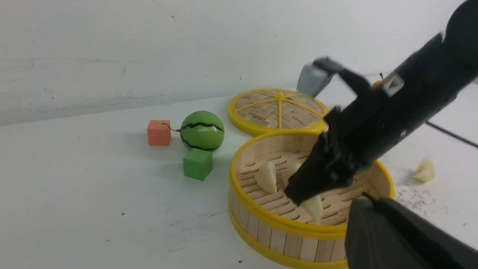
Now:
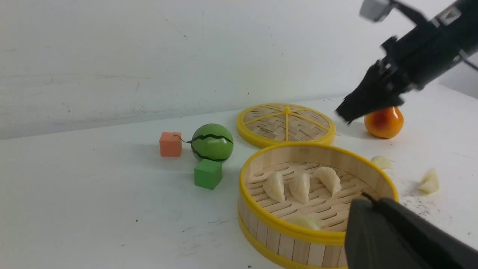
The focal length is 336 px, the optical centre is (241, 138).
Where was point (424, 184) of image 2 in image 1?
[419, 173]
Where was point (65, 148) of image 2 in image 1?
[49, 137]
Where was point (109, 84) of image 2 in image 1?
[94, 69]
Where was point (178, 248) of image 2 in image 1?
[166, 243]
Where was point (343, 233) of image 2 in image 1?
[337, 227]
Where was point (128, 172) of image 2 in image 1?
[114, 162]
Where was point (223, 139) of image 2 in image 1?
[213, 128]
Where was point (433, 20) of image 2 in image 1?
moved
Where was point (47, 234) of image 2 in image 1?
[29, 229]
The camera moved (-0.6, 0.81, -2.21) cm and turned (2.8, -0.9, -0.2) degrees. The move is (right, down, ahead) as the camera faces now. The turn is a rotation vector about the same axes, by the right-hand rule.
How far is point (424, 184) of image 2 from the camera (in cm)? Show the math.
In image 1: (419, 173)
Lens distortion: small
Corrected for the turn = (419, 173) rotated by (-2.8, 0.9, 0.2) degrees = (427, 191)
Shift in y = 191 - 184 = 7 px, too small to triangulate
Depth: about 58.6 cm
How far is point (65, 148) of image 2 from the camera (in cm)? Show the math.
In image 1: (49, 137)
Lens distortion: small
Corrected for the turn = (49, 137) rotated by (-2.8, 0.9, 0.2) degrees = (56, 153)
Shift in x = 56 - 65 = -9 px, too small to triangulate
Depth: about 63.5 cm
